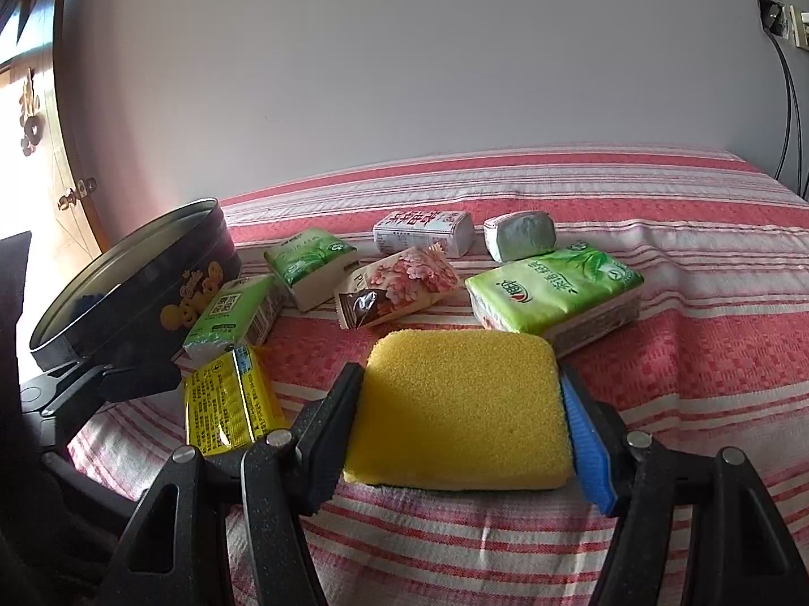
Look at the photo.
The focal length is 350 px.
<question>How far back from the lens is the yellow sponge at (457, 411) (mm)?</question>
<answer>around 99mm</answer>
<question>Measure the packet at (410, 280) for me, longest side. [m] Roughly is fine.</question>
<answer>around 0.07m</answer>
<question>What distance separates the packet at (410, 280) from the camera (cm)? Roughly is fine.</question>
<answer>around 19cm</answer>
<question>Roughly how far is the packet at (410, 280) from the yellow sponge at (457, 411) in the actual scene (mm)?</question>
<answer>around 102mm</answer>
